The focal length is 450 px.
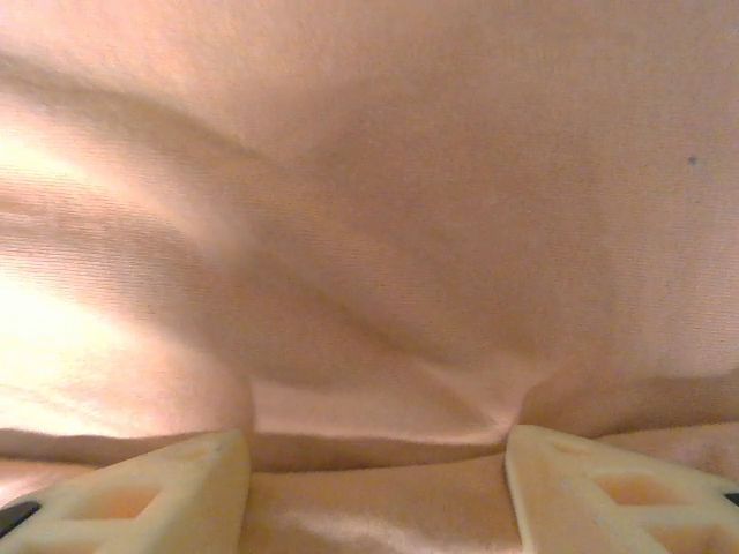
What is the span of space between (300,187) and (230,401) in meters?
0.050

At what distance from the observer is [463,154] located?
0.080 meters

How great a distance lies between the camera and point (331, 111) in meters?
0.078

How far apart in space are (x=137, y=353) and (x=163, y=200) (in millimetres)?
35

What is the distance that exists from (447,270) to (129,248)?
0.205 feet

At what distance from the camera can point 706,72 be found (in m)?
0.074

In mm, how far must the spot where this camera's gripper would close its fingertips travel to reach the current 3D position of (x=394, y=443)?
8

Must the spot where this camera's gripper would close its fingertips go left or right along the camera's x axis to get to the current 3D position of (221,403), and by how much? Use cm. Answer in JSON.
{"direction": "left", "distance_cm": 3.5}

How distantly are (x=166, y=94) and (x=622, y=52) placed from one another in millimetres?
78

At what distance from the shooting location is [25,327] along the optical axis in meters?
0.096

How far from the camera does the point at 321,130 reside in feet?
0.261

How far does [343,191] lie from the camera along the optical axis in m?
0.083

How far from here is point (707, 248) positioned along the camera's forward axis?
3.28 inches

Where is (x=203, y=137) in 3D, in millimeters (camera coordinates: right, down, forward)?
(-31, -25, 81)

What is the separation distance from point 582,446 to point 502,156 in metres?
0.053

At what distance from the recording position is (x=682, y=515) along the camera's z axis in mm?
59

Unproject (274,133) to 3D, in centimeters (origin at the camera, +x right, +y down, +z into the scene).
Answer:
(-1.8, -2.6, 8.0)

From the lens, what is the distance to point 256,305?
0.091 meters

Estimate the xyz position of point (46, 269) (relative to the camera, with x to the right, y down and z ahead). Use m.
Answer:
(-0.067, -0.001, 0.091)

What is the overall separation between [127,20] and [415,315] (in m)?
0.073

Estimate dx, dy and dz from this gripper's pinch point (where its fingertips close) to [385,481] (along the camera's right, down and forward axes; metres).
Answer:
(0.001, 0.008, 0.003)

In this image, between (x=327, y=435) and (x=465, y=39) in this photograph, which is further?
(x=327, y=435)
